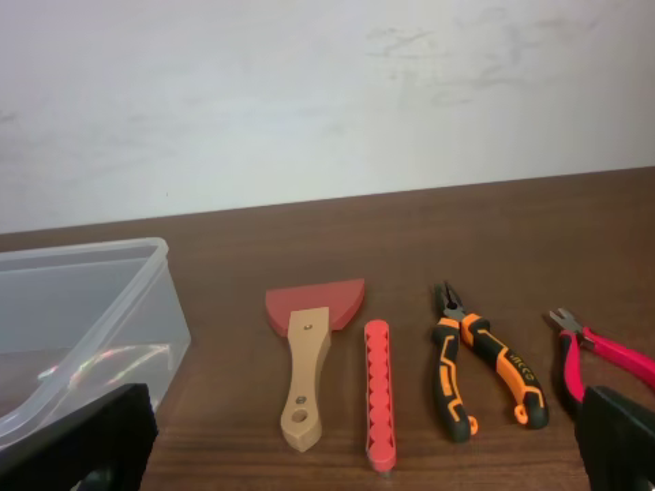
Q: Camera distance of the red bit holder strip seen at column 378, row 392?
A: approximately 29.0 centimetres
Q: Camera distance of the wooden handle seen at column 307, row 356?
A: approximately 33.8 centimetres
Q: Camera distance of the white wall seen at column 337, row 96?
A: approximately 57.0 centimetres
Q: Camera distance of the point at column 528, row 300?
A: approximately 36.9 centimetres
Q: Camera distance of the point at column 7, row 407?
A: approximately 38.1 centimetres
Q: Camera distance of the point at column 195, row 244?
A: approximately 58.7 centimetres
